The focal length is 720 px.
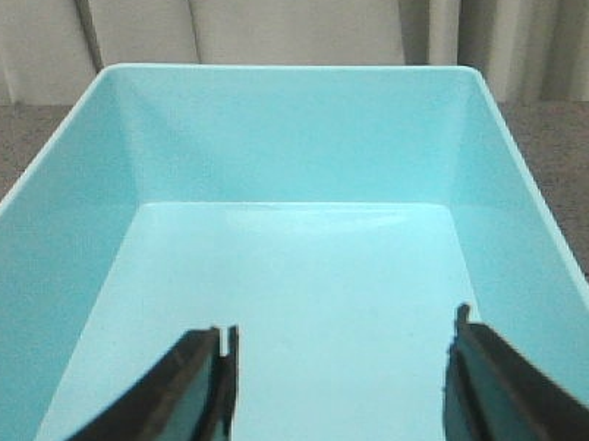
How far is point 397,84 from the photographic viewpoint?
449 mm

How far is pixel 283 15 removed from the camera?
0.615 m

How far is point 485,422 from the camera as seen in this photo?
9.7cm

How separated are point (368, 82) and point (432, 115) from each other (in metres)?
0.048

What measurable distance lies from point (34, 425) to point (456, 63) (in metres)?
0.474

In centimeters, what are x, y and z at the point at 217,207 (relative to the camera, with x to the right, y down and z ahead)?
(-5.3, -0.9, 50.2)

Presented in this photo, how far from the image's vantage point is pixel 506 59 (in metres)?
0.647

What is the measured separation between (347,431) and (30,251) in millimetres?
168

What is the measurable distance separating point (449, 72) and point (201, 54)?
10.58 inches

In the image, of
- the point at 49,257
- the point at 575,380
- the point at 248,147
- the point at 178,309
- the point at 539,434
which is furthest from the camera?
the point at 248,147

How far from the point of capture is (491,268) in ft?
1.221

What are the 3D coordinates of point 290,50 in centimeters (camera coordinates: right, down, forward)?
(-0.3, -15.0, 63.1)

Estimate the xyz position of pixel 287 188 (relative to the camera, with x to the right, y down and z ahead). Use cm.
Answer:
(-0.4, -2.2, 49.5)

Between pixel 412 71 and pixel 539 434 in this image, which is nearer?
pixel 539 434

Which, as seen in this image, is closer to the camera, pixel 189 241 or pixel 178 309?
pixel 178 309

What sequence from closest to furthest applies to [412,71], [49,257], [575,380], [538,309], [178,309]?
1. [575,380]
2. [538,309]
3. [49,257]
4. [178,309]
5. [412,71]

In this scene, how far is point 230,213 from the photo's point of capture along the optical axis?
49.6 centimetres

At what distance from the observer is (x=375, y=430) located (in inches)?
13.17

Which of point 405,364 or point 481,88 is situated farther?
point 481,88

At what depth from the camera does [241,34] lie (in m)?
0.628

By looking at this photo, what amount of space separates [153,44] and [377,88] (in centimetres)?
24.1

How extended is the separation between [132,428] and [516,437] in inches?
1.76

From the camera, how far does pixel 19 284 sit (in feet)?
1.070
